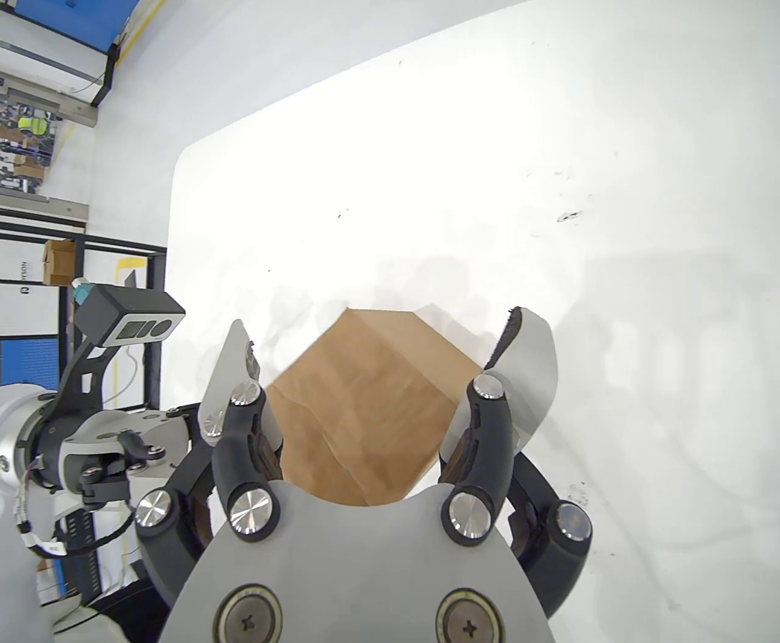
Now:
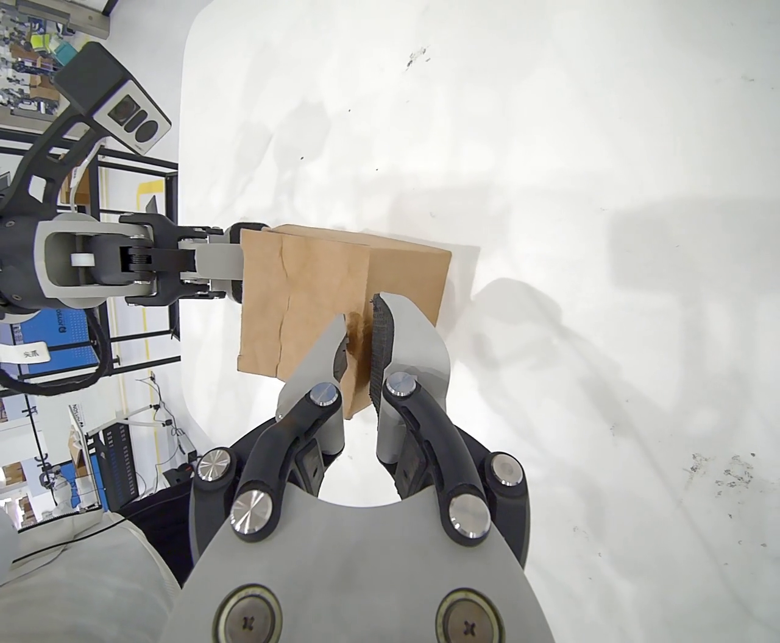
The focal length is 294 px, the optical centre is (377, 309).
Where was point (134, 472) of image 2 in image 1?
[98, 565]
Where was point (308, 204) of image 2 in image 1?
[274, 305]
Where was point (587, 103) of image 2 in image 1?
[445, 251]
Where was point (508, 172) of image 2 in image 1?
[405, 291]
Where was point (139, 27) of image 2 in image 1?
[127, 119]
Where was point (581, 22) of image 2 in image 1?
[438, 200]
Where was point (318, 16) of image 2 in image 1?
[280, 171]
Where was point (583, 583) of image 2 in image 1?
hidden
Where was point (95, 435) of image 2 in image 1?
[57, 522]
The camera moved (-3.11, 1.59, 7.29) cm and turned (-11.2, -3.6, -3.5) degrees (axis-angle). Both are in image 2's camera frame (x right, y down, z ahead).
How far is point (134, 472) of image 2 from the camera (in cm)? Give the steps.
Match in image 1: (98, 565)
Lens distortion: too large to triangulate
Depth by eye ≈ 221.7 cm
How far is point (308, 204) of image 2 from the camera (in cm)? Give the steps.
Match in image 1: (274, 305)
Lens distortion: small
Without the rotation = (274, 305) rotated by (11.2, 3.6, 3.5) degrees = (294, 241)
Shift in y = 241 - 204 = 37 px
Pixels from centre = 241 - 309 = -68 px
Depth = (focal length · move down - pixels from centre · move ahead) / shift = (294 · 1.59 - (-68) · 7.29) / 37 = (467.46 - (-495.72)) / 37 = 963.18 / 37 = 26.0 cm
